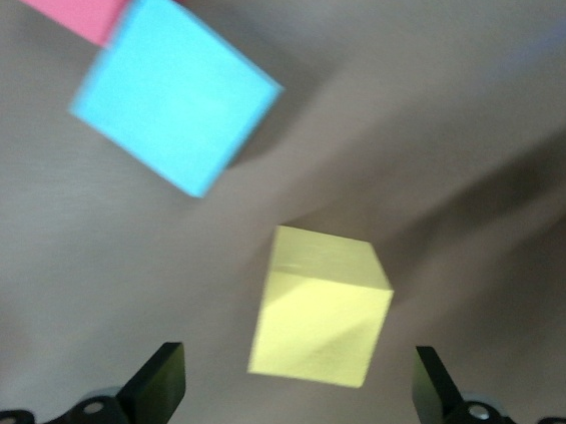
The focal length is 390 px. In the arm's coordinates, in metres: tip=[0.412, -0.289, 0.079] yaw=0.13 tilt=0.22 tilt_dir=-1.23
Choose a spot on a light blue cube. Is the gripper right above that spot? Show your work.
Light blue cube: pixel (170, 91)
Spot straight below the gripper: (299, 328)
Gap right in the picture ≈ -0.048 m
Gap up in the picture ≈ 0.111 m
Picture right, in the arm's axes = (cos(yaw), sin(yaw)) = (cos(0.13), sin(0.13)) = (0.992, 0.130)
Picture up, in the arm's axes = (-sin(yaw), cos(yaw)) = (-0.130, 0.992)
Move = gap right × picture right + gap up × picture up = -0.048 × (0.992, 0.130) + 0.111 × (-0.130, 0.992) = (-0.062, 0.104) m
Goal = tip + move = (0.412, -0.289) + (-0.062, 0.104) = (0.350, -0.185) m
Distance to move = √((-0.062)² + 0.104²) = 0.121 m
Lined up (within 0.02 m)? 0.121 ≥ 0.02, so no
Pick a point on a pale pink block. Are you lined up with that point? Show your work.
Pale pink block: pixel (87, 3)
Spot straight below the gripper: (299, 328)
Gap right in the picture ≈ -0.074 m
Gap up in the picture ≈ 0.144 m
Picture right, in the arm's axes = (cos(yaw), sin(yaw)) = (cos(0.13), sin(0.13)) = (0.992, 0.130)
Picture up, in the arm's axes = (-sin(yaw), cos(yaw)) = (-0.130, 0.992)
Move = gap right × picture right + gap up × picture up = -0.074 × (0.992, 0.130) + 0.144 × (-0.130, 0.992) = (-0.092, 0.133) m
Goal = tip + move = (0.412, -0.289) + (-0.092, 0.133) = (0.320, -0.156) m
Distance to move = √((-0.092)² + 0.133²) = 0.162 m
Lined up (within 0.02 m)? 0.162 ≥ 0.02, so no
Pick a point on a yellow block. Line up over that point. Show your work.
Yellow block: pixel (328, 290)
Spot straight below the gripper: (299, 328)
Gap right in the picture ≈ 0.014 m
Gap up in the picture ≈ 0.020 m
Picture right, in the arm's axes = (cos(yaw), sin(yaw)) = (cos(0.13), sin(0.13)) = (0.992, 0.130)
Picture up, in the arm's axes = (-sin(yaw), cos(yaw)) = (-0.130, 0.992)
Move = gap right × picture right + gap up × picture up = 0.014 × (0.992, 0.130) + 0.020 × (-0.130, 0.992) = (0.011, 0.022) m
Goal = tip + move = (0.412, -0.289) + (0.011, 0.022) = (0.423, -0.267) m
Distance to move = √(0.011² + 0.022²) = 0.025 m
Lined up before moving (within 0.02 m)? 0.025 ≥ 0.02, so no
